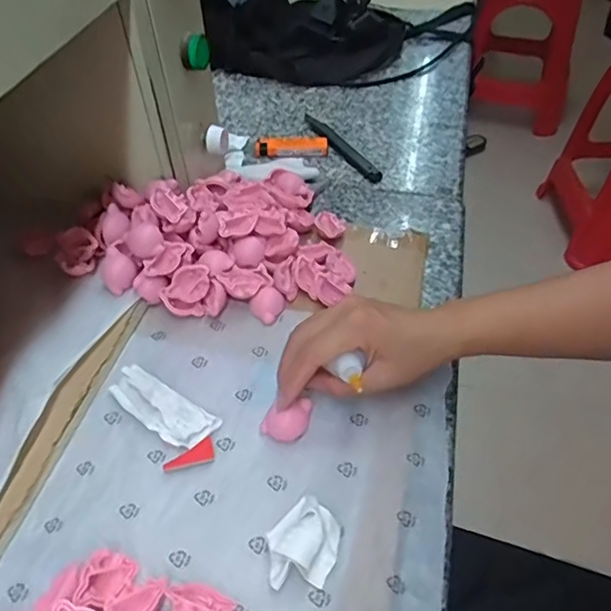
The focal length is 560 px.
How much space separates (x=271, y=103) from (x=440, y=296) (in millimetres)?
382

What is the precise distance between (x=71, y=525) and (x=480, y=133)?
6.929ft

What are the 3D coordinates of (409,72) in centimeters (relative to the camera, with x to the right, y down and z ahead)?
(14.6, -32.5, 78.0)

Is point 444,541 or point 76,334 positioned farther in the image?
point 76,334

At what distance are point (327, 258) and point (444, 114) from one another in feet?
1.099

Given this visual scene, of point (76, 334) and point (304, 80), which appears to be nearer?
point (76, 334)

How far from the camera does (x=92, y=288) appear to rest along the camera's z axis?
465 mm

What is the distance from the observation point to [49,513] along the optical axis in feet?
1.140

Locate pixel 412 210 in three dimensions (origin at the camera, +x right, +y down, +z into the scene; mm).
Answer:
(106, -94, 554)

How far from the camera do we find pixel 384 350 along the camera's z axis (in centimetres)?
35.7

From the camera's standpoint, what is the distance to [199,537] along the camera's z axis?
0.334 meters

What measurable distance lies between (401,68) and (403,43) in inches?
2.42

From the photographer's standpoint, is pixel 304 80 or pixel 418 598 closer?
pixel 418 598

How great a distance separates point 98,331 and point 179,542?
0.168 m

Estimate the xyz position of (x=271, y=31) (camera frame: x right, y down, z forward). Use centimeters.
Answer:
(-5.0, -39.9, 81.4)

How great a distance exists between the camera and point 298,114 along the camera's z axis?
0.692 metres

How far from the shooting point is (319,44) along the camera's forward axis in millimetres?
785

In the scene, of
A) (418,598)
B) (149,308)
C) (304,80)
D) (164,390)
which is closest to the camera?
(418,598)

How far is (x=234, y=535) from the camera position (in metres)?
0.336

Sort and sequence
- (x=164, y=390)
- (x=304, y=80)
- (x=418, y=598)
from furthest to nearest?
(x=304, y=80)
(x=164, y=390)
(x=418, y=598)

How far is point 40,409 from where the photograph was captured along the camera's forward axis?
368 millimetres

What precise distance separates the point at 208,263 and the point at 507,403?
0.363m

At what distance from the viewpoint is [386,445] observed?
371 mm
